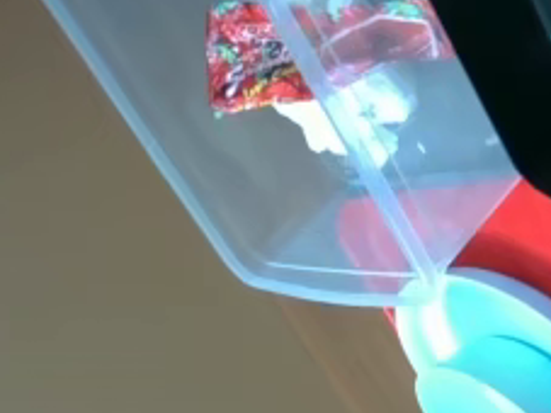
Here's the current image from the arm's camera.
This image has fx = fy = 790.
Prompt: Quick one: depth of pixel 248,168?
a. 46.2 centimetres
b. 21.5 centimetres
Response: a

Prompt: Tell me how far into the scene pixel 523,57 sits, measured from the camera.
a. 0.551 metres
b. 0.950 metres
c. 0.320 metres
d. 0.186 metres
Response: c

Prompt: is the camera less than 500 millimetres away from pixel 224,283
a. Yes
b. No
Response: b

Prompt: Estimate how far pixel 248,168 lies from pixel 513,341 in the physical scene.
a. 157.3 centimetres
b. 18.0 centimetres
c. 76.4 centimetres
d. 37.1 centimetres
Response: b

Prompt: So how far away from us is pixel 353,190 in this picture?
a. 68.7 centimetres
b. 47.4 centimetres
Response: b

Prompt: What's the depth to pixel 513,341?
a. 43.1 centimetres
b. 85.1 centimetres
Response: a

